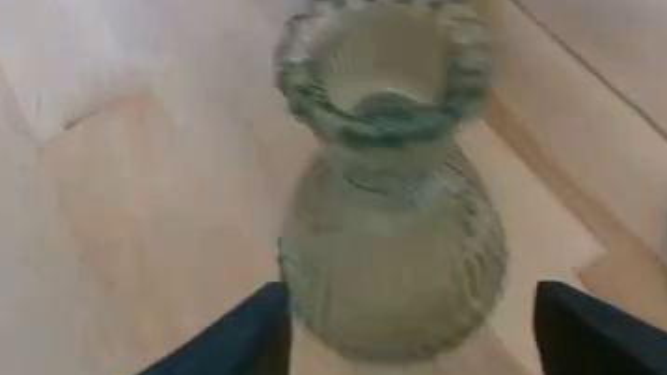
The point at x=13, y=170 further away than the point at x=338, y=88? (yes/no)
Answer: Yes.
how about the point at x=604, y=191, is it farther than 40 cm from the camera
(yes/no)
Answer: No.
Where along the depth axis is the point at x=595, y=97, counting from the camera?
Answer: I'd estimate 21 cm.
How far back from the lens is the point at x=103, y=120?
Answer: Maybe 23 cm.
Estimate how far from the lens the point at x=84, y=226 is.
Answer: Close to 21 cm.
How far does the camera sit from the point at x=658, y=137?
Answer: Somewhere near 20 cm.
